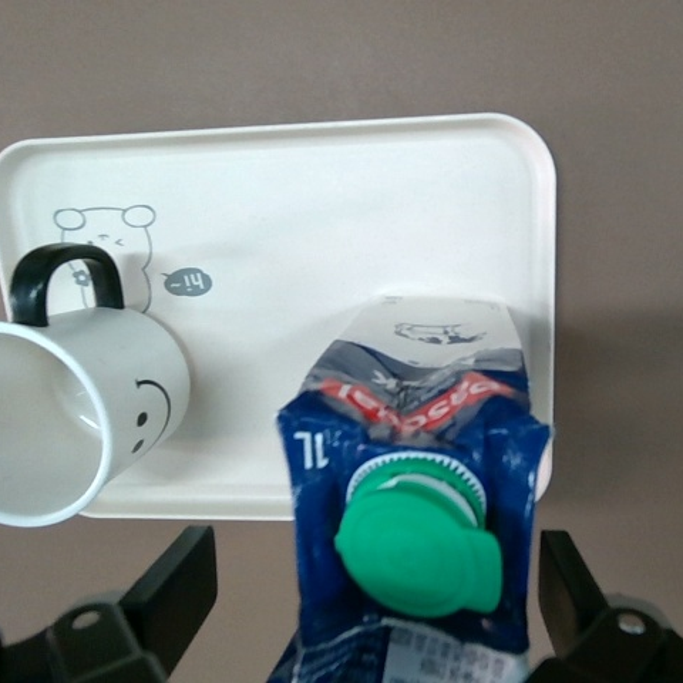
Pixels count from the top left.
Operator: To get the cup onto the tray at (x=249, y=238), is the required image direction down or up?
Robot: Up
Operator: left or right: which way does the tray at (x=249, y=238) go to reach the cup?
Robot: Left
